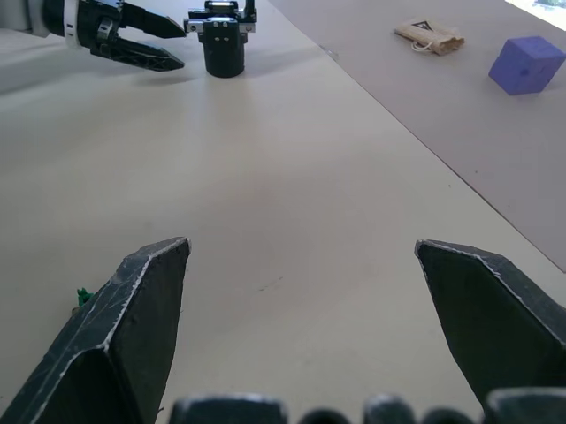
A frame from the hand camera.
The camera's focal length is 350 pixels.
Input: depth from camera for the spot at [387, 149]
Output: The camera is 34.6 centimetres from the spot at [387, 149].
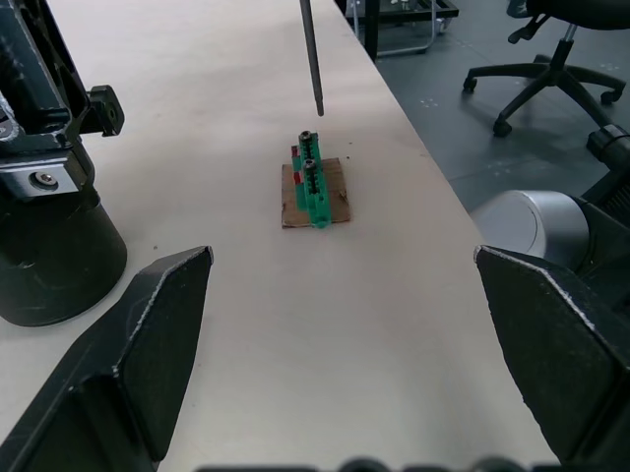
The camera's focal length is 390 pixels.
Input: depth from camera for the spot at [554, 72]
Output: The camera is 127.5 centimetres from the spot at [554, 72].
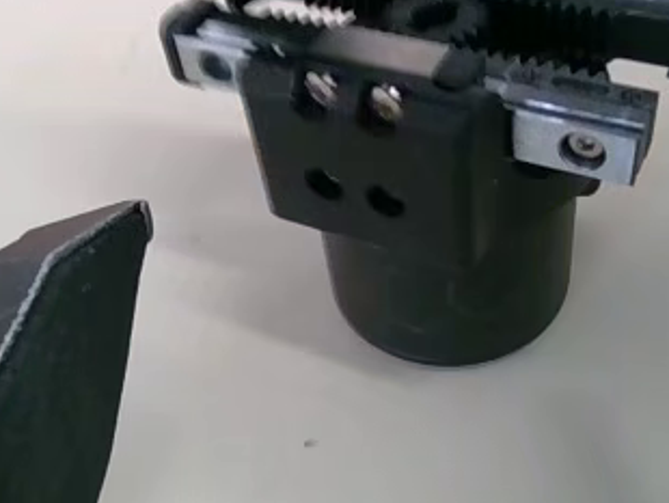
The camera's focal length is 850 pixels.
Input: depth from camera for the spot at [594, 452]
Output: The camera is 14.1 centimetres from the spot at [594, 452].
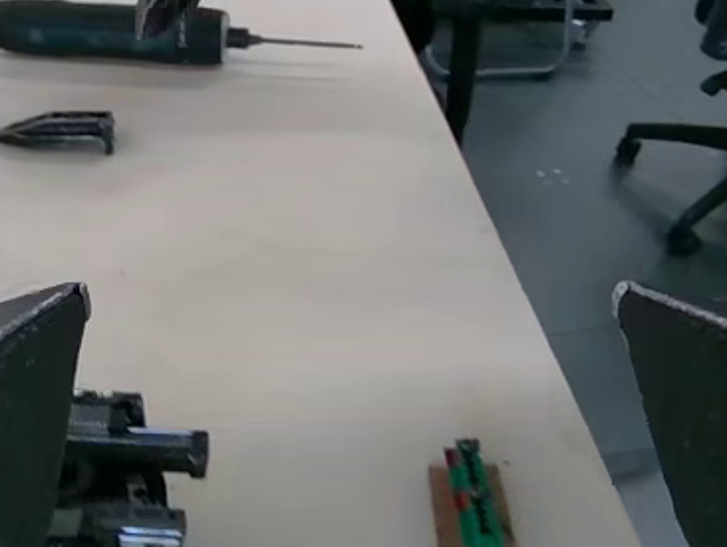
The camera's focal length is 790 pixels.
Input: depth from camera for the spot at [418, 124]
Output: The camera is 51.5 centimetres from the spot at [418, 124].
